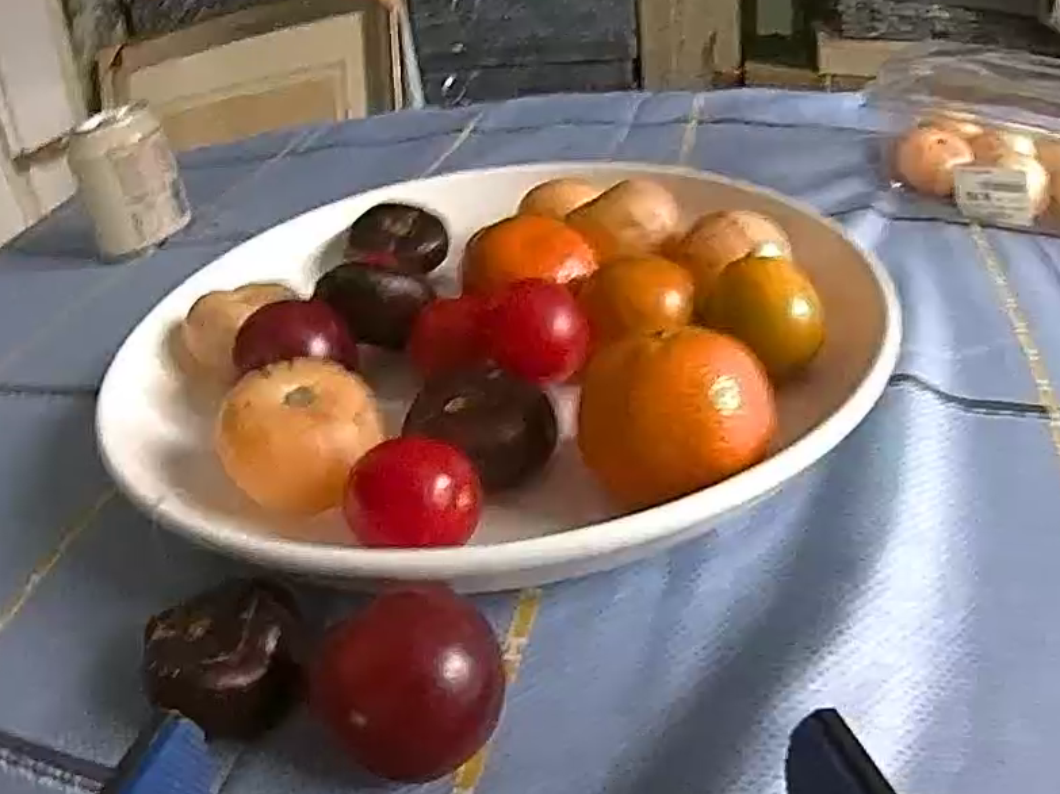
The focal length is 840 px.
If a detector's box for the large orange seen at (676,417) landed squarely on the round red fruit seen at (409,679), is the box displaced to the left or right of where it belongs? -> Left.
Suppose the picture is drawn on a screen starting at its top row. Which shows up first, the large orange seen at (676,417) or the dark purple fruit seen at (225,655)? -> The large orange.
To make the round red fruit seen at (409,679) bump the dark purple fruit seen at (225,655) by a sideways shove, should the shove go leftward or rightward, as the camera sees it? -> Leftward.
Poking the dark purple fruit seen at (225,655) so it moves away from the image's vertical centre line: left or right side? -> Right.
